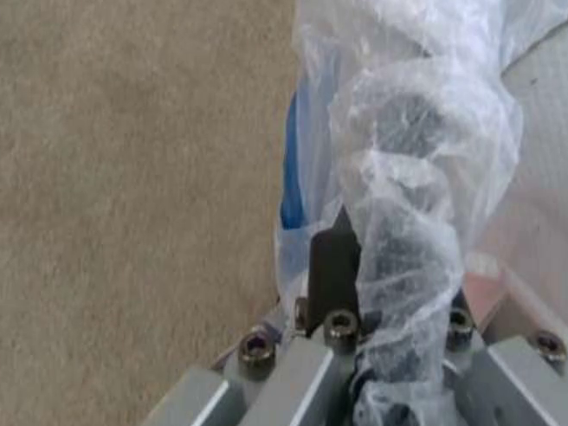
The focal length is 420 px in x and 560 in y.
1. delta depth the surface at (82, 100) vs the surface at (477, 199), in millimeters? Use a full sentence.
Taking the surface at (477, 199) as the reference, the surface at (82, 100) is farther away by 323 mm.
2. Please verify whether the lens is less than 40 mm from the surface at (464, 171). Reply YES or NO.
NO.
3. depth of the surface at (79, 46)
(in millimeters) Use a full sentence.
In this image, the depth of the surface at (79, 46) is roughly 434 mm.
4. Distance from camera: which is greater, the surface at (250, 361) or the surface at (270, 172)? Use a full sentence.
Comparing the surface at (270, 172) and the surface at (250, 361), the more distant object is the surface at (270, 172).
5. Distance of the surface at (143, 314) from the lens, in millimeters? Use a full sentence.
Along the camera's viewing axis, the surface at (143, 314) is 381 mm out.
